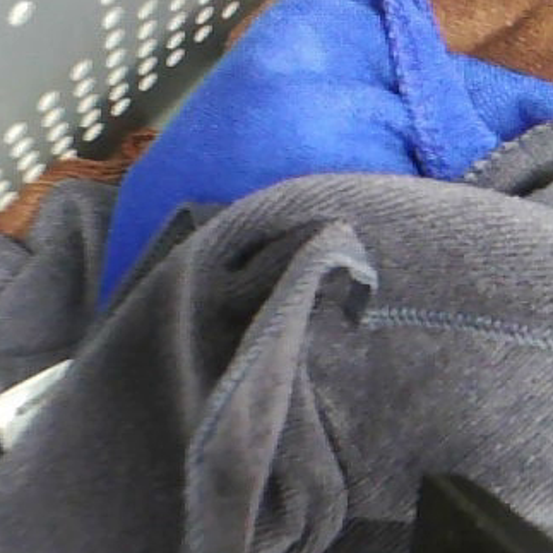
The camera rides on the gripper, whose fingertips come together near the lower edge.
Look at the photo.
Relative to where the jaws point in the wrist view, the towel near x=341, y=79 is 2.1 inches up.
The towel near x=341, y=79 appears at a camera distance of 7.6 inches.
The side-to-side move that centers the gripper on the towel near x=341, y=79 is 1.6 inches right.
